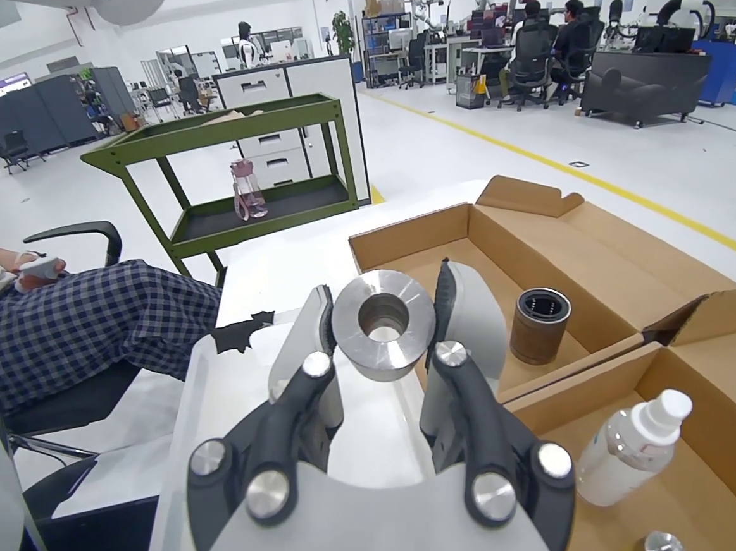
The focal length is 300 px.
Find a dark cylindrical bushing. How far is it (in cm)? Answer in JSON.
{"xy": [541, 305], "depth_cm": 32.4}
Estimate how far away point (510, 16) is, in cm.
361.9
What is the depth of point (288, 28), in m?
4.974
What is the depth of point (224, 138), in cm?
81.0
